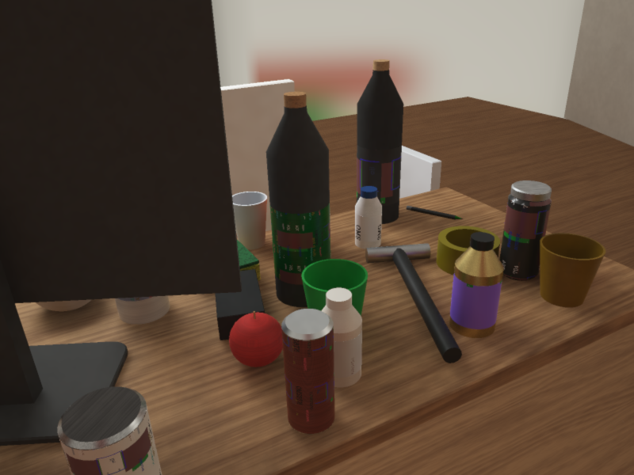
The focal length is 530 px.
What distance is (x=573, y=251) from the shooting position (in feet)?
2.65

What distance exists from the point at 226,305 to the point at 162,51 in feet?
1.22

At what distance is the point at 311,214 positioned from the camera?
0.74 metres

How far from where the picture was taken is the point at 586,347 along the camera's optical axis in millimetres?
2138

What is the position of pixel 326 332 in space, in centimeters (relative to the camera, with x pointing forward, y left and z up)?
(52.4, -0.9, -9.4)

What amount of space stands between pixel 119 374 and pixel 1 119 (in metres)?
0.34

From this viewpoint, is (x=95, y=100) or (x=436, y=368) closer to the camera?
(x=95, y=100)

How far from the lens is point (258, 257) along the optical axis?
37.42 inches

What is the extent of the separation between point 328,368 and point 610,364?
6.263 feet

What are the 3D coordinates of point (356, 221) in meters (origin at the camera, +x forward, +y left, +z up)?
(0.961, -0.072, 0.030)

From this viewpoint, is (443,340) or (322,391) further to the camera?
(443,340)

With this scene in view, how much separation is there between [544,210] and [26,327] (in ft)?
2.59

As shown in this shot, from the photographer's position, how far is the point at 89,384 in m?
0.64

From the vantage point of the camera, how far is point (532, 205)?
0.79m

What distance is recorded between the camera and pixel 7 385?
1.981ft

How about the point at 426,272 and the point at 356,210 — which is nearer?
the point at 426,272

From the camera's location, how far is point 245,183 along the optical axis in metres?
2.02
